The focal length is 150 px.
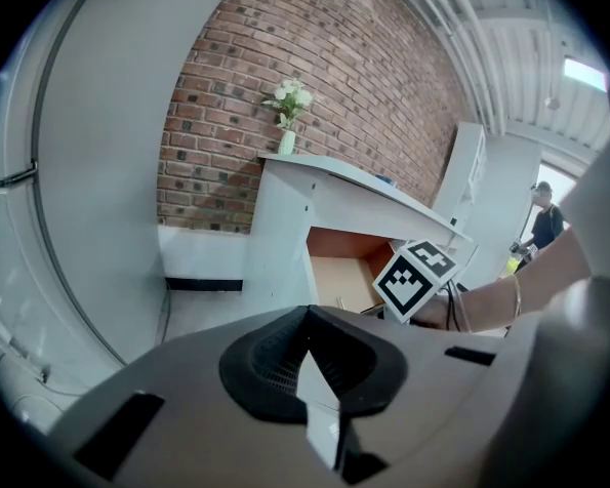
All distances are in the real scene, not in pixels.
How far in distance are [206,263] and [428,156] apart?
1.793 metres

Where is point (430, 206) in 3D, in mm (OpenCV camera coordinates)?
(1390, -401, 1402)

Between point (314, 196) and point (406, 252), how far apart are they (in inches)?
5.33

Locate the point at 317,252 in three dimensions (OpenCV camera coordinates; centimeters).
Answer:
(3.1, 2.2, 38.5)

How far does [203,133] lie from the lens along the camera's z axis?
1.469 ft

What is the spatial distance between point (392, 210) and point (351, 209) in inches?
4.13

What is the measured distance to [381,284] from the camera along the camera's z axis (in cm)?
18.5

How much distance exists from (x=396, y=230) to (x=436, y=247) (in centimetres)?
15.6

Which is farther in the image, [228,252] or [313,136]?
[228,252]

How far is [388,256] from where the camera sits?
399mm

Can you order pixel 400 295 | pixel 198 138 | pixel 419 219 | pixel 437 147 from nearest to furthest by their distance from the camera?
pixel 400 295 → pixel 419 219 → pixel 198 138 → pixel 437 147

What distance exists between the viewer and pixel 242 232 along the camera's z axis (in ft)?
2.392

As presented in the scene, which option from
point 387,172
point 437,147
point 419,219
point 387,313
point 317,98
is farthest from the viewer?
point 437,147

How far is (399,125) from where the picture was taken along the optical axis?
746mm

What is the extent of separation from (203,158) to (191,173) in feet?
0.263

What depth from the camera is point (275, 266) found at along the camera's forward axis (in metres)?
0.321

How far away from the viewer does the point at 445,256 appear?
0.511ft

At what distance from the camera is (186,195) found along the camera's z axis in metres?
0.538

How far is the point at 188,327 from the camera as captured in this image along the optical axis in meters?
0.597

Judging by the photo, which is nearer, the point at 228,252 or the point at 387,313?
the point at 387,313

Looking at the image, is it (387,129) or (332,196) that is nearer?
(332,196)

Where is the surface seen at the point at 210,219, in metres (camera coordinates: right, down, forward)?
(-0.429, -0.105, 0.636)

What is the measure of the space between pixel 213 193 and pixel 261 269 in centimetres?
42.0
